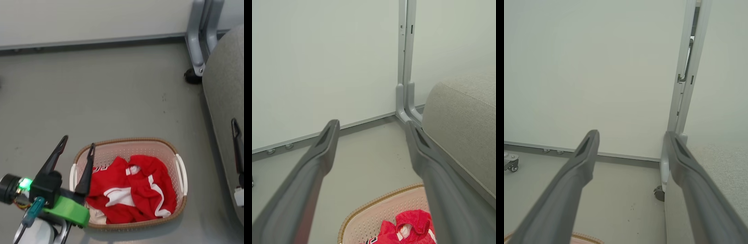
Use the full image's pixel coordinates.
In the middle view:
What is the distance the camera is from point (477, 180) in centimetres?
50.2

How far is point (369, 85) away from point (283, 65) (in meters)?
0.369

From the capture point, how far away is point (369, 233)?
0.458 meters

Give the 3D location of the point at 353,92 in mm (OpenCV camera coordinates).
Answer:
(-97, -139, 761)

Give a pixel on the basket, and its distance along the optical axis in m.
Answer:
(367, 220), 0.436 m

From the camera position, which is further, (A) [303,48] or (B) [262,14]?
(A) [303,48]

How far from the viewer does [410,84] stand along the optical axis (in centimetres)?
85.3

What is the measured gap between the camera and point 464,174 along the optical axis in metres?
0.554

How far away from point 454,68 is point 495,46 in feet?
1.033

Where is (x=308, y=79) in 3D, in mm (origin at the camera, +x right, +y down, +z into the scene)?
(-263, -172, 653)

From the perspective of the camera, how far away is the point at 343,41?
0.636m

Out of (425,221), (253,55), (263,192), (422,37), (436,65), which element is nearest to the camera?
(425,221)

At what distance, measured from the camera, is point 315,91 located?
69.0 cm

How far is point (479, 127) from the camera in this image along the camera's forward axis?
1.502 ft

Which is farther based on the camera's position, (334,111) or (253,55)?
(334,111)

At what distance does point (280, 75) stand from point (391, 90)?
1.656 feet

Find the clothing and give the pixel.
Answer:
[411, 226]

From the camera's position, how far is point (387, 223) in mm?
458

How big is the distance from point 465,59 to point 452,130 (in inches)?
23.66
